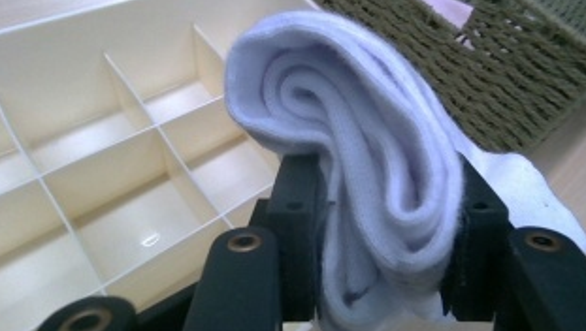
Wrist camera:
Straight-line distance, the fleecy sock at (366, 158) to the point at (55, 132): 0.24 m.
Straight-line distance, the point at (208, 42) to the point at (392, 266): 0.22 m.
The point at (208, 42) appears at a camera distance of 0.26 m.
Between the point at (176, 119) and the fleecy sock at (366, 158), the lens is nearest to the fleecy sock at (366, 158).
